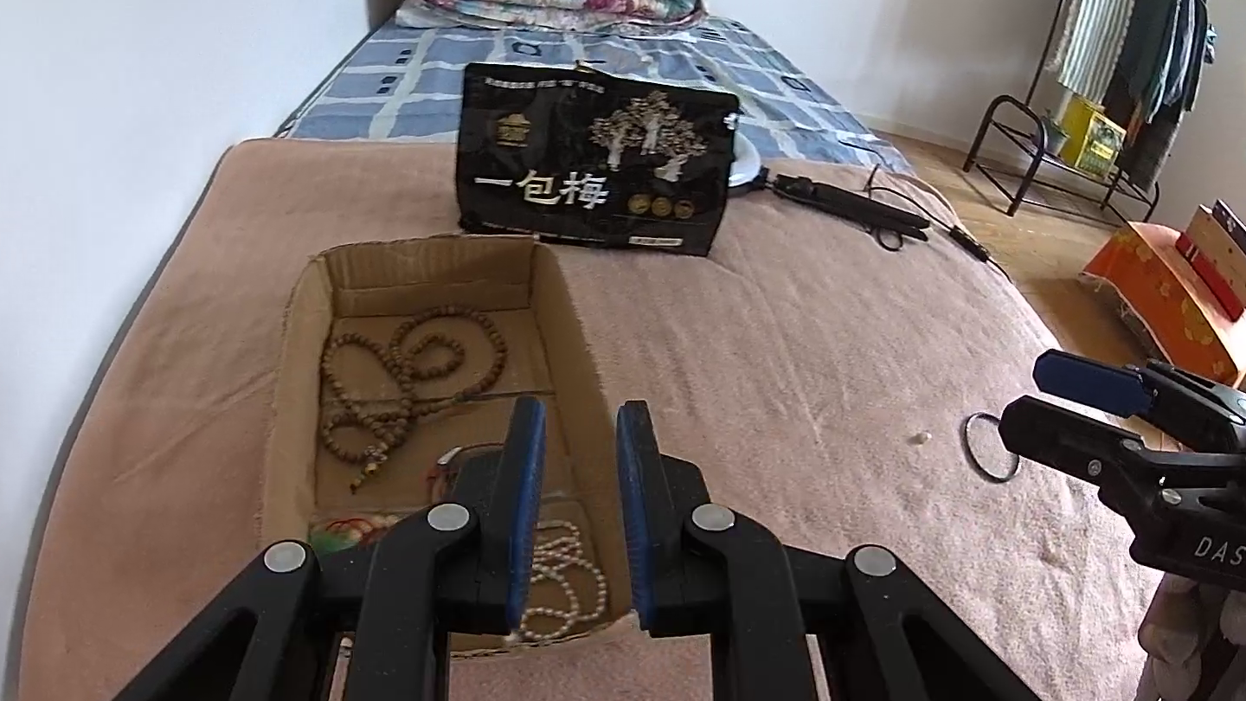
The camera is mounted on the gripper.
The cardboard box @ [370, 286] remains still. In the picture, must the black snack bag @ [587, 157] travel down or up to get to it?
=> Down.
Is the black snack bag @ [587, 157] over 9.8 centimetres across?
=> Yes.
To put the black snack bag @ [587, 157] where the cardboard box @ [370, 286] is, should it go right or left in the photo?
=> Left.
